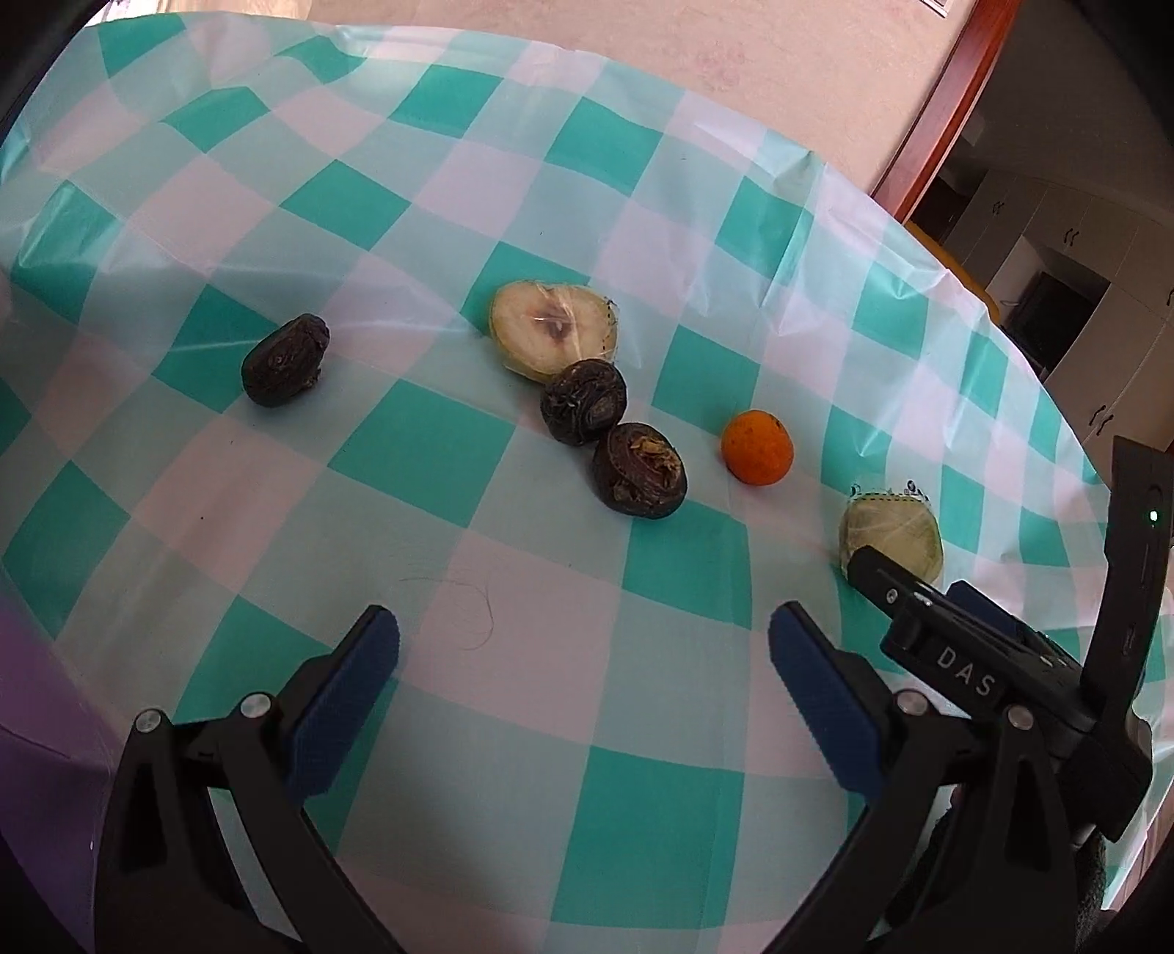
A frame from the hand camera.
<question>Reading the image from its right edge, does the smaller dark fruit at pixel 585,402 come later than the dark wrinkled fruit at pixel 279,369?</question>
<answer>no</answer>
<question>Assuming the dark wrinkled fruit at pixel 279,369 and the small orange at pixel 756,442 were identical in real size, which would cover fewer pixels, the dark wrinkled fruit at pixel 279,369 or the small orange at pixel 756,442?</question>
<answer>the small orange</answer>
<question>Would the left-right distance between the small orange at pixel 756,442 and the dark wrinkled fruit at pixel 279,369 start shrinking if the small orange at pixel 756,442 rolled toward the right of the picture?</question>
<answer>no</answer>
